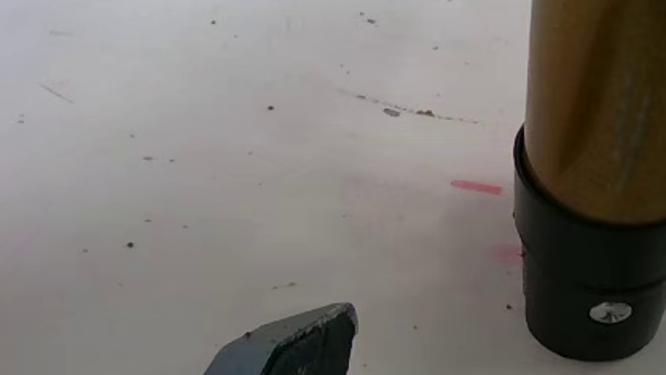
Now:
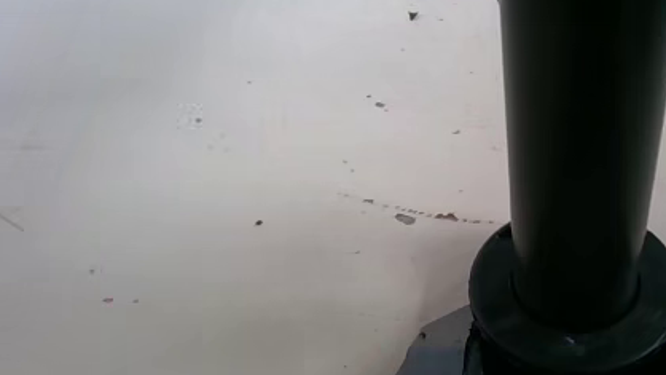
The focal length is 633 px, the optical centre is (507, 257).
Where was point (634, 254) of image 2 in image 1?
on the gripper
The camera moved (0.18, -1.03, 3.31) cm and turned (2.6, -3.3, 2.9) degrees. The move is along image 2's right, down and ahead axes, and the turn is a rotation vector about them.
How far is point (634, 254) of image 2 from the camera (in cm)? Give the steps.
Same point in image 1: it moves with the camera, so can't triangulate
Depth by eye ≈ 7.5 cm
